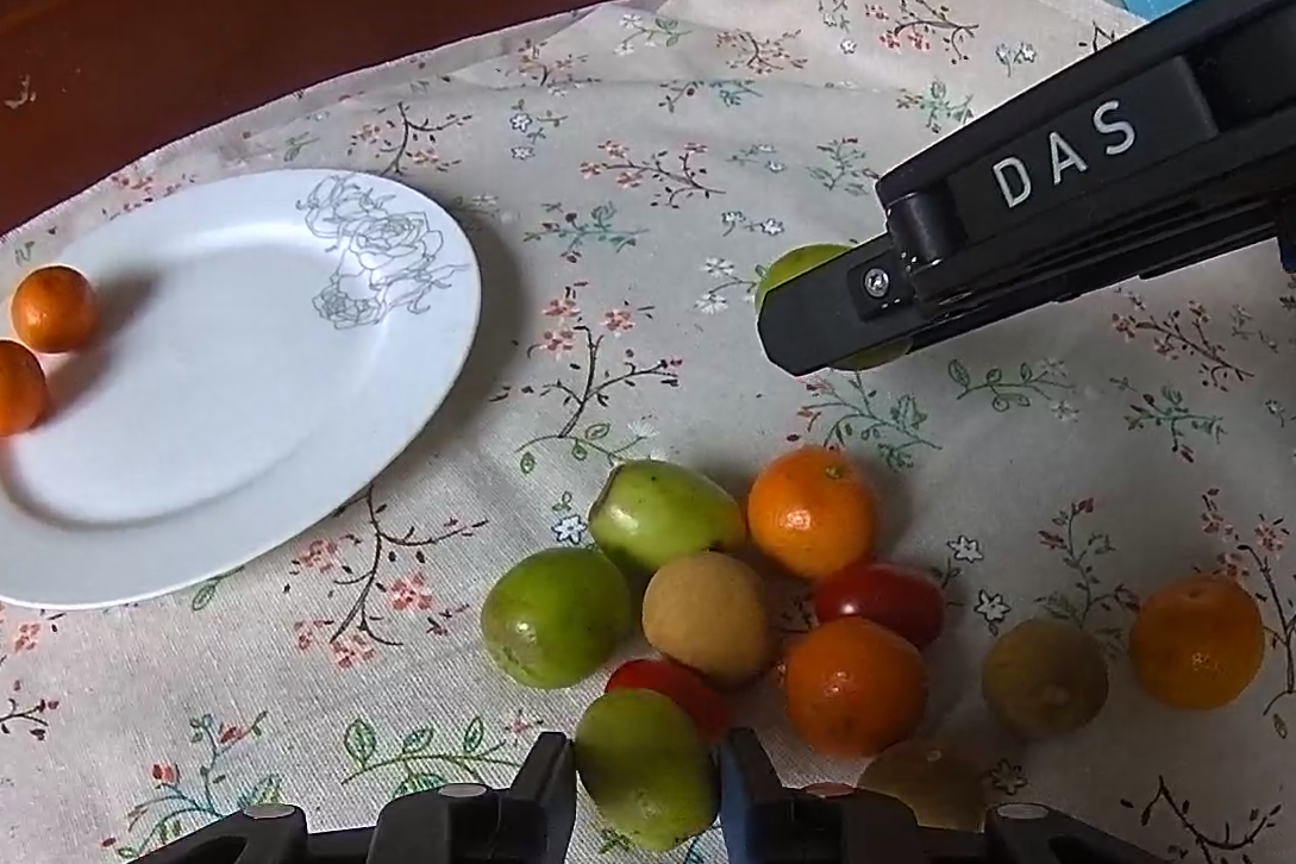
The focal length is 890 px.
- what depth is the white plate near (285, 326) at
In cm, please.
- about 27.4 cm
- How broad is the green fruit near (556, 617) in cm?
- about 3.4 cm
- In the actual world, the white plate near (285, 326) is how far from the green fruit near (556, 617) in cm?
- about 16.1 cm
